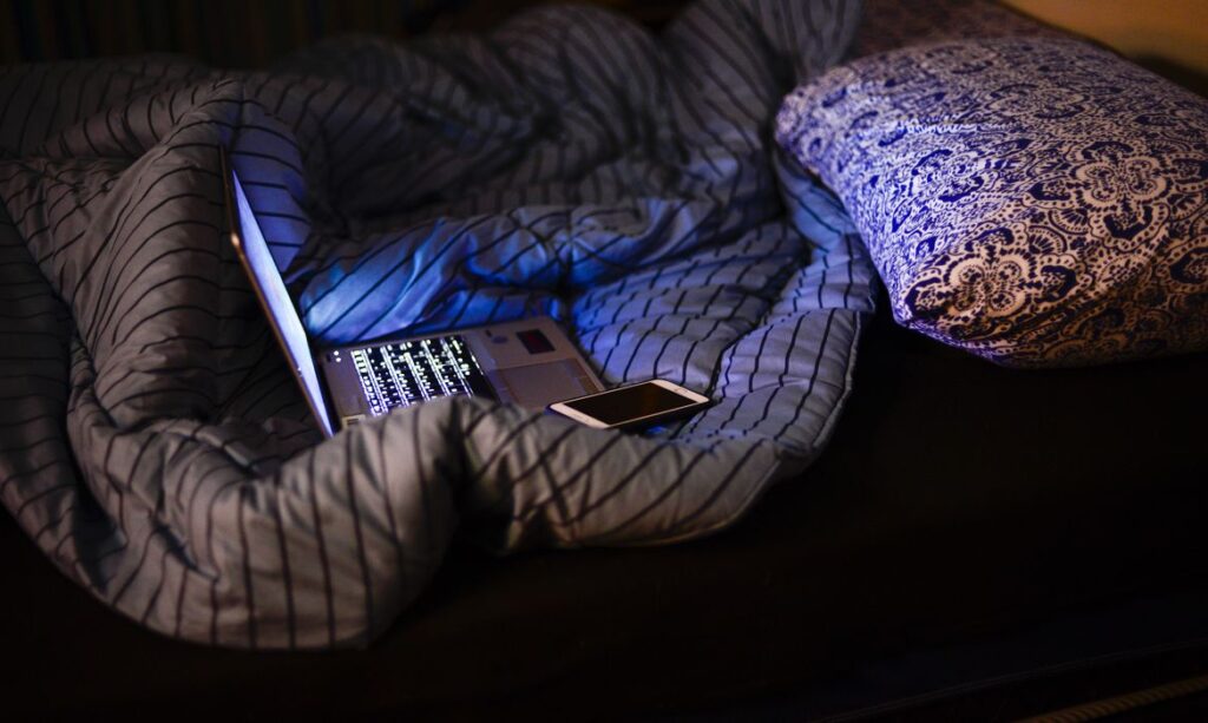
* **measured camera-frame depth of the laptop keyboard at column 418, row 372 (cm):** 119.3
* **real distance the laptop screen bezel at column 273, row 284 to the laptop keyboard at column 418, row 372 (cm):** 14.9
